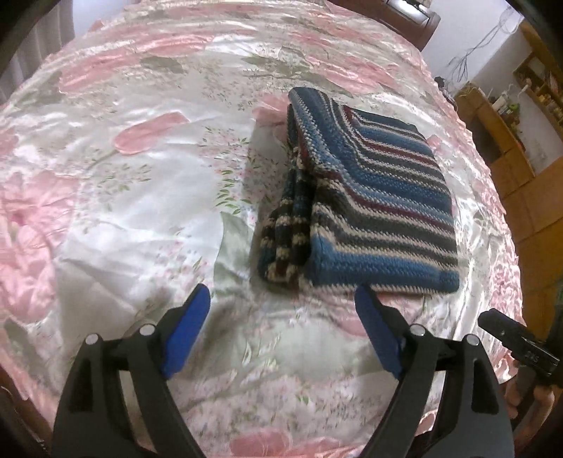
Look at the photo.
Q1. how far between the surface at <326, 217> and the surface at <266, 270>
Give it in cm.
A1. About 7.2 cm.

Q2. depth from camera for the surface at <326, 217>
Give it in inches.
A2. About 6.7 in.

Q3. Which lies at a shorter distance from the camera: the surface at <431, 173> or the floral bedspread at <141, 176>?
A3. The floral bedspread at <141, 176>.

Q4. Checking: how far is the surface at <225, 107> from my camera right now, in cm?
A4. About 27.2 cm.

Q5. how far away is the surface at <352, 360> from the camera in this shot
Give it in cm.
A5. About 18.7 cm.

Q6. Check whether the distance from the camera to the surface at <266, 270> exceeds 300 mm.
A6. No.

